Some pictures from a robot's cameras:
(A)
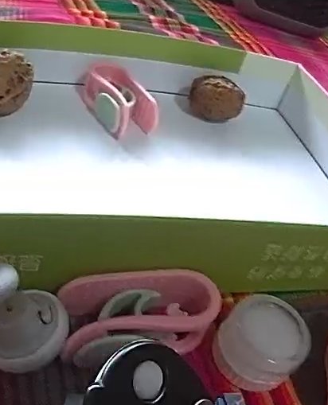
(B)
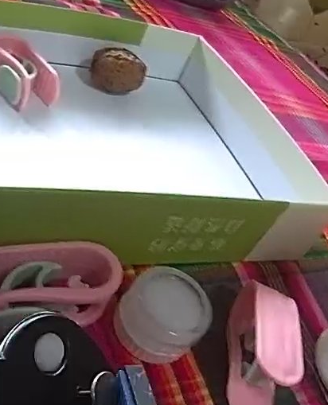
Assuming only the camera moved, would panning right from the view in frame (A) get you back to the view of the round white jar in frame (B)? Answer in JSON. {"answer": "yes"}
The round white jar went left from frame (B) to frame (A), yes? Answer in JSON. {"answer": "no"}
